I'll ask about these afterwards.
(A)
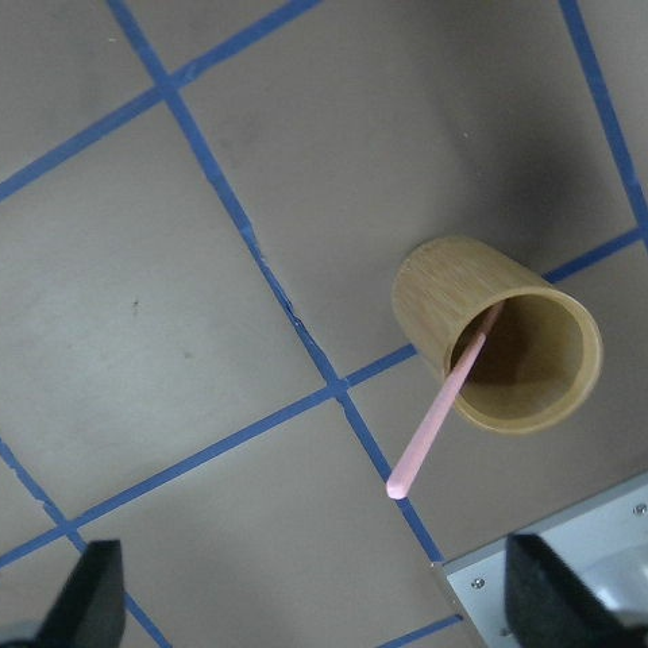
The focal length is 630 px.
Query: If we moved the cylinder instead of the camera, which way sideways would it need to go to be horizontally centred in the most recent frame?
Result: Left.
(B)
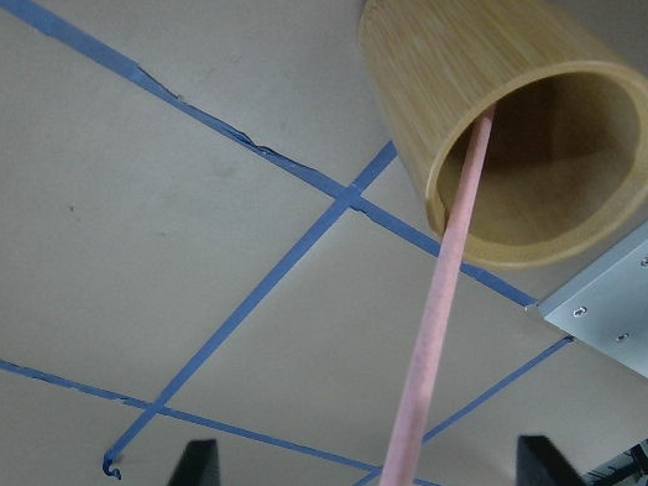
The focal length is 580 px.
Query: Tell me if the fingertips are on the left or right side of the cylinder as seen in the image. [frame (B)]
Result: Left.
